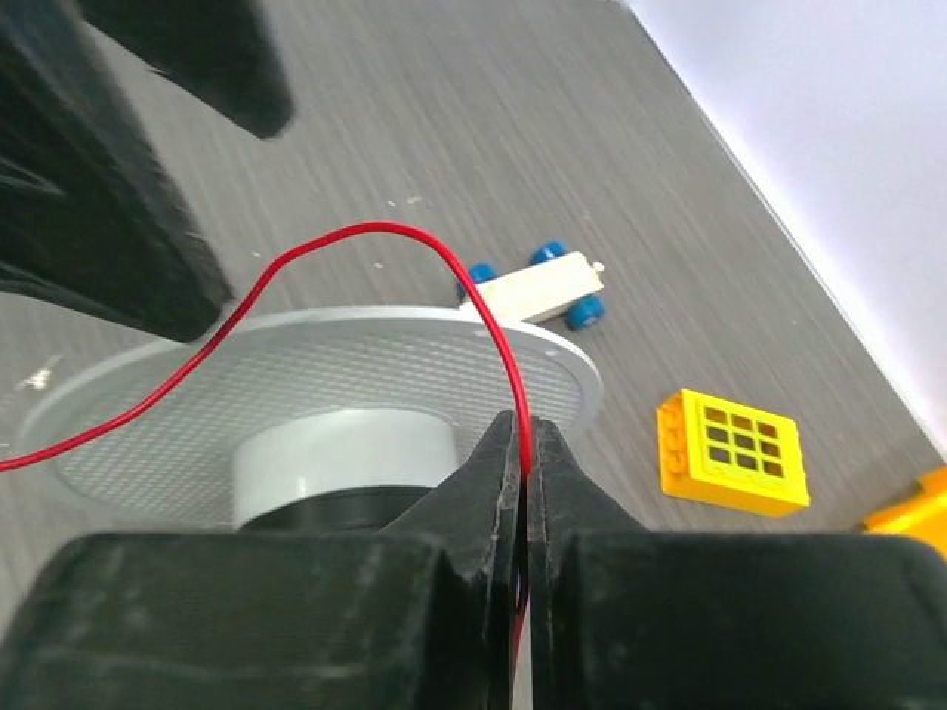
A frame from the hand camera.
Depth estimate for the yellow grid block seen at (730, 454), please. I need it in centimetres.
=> Somewhere near 41.4 cm.
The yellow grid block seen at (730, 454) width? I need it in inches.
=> Looks like 2.8 in.
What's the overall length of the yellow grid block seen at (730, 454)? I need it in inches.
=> I'd put the yellow grid block seen at (730, 454) at 4.0 in.
